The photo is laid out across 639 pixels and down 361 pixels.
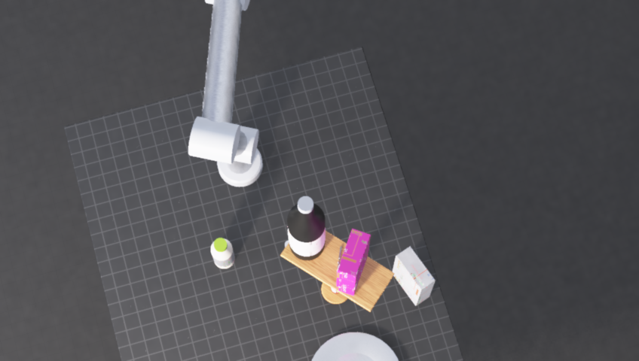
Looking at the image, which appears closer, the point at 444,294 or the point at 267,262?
the point at 267,262

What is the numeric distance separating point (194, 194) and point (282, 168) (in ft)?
0.709

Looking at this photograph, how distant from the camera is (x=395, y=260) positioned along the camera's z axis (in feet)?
9.488

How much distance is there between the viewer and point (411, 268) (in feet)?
9.353

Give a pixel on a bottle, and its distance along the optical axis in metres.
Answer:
(222, 253), 2.923 metres

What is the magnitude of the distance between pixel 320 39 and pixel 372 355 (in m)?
1.344

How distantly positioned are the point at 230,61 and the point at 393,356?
2.554 ft

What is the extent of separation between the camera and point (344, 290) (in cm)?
273.3

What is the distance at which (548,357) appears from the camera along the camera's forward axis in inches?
146.29

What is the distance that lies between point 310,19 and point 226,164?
42.70 inches

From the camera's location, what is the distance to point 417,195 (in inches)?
151.97

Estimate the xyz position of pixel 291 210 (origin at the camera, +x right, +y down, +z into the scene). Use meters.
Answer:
(-0.055, 0.059, 2.602)

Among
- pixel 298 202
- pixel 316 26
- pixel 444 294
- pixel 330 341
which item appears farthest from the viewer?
pixel 316 26

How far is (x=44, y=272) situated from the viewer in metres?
3.792

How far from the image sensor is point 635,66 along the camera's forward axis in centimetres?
398.1

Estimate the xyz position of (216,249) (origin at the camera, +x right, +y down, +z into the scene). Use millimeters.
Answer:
(-228, 153, 2905)

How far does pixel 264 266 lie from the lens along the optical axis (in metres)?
3.026

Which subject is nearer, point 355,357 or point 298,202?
point 298,202
